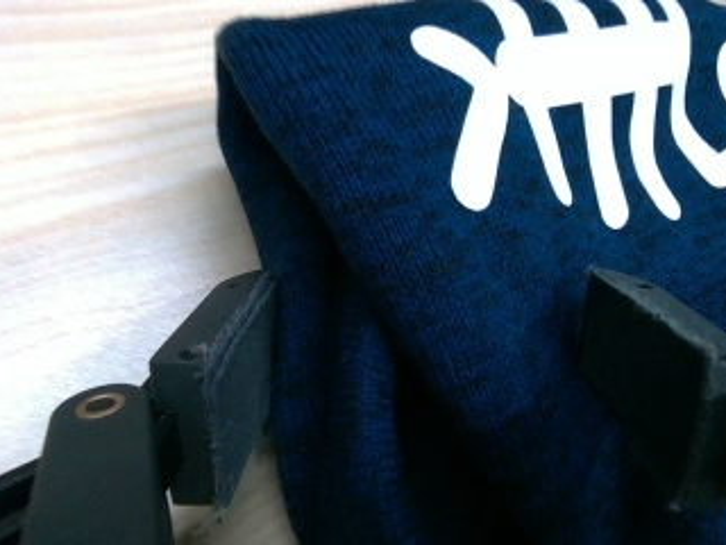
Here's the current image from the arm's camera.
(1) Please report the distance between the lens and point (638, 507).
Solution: Around 0.078 m.
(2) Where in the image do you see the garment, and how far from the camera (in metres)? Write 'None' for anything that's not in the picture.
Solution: (452, 282), 0.081 m
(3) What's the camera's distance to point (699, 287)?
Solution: Around 0.100 m.
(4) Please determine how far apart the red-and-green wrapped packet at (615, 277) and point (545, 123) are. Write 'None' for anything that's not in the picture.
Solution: None
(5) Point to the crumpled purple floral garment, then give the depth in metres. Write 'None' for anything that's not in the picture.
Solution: None
